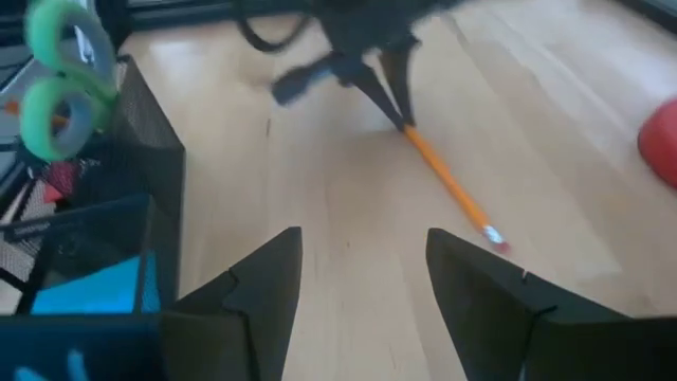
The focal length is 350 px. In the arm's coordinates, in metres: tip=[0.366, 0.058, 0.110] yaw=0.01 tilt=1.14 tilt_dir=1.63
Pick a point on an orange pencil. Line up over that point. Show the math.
Orange pencil: at (476, 215)
Going straight down, the gripper lands at: (375, 367)
Gap right in the image ≈ 0.080 m
Gap up in the image ≈ 0.101 m
Image right, in the arm's axes = (cos(yaw), sin(yaw)) = (cos(0.01), sin(0.01)) = (1.000, 0.010)
Image up, in the arm's axes = (-sin(yaw), cos(yaw)) = (-0.010, 1.000)
Move = gap right × image right + gap up × image up = 0.080 × (1.000, 0.010) + 0.101 × (-0.010, 1.000) = (0.079, 0.102) m
Goal = tip + move = (0.366, 0.058) + (0.079, 0.102) = (0.445, 0.160) m
Length of the move = √(0.079² + 0.102²) = 0.129 m
Lined up to begin with (within 0.02 m)? 0.129 ≥ 0.02, so no
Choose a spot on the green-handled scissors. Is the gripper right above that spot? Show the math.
Green-handled scissors: at (86, 90)
Going straight down, the gripper lands at: (375, 367)
Gap right in the image ≈ -0.146 m
Gap up in the image ≈ 0.104 m
Image right, in the arm's axes = (cos(yaw), sin(yaw)) = (cos(0.01), sin(0.01)) = (1.000, 0.010)
Image up, in the arm's axes = (-sin(yaw), cos(yaw)) = (-0.010, 1.000)
Move = gap right × image right + gap up × image up = -0.146 × (1.000, 0.010) + 0.104 × (-0.010, 1.000) = (-0.147, 0.103) m
Goal = tip + move = (0.366, 0.058) + (-0.147, 0.103) = (0.219, 0.161) m
Length of the move = √((-0.147)² + 0.103²) = 0.179 m
Lined up (within 0.02 m)? 0.179 ≥ 0.02, so no
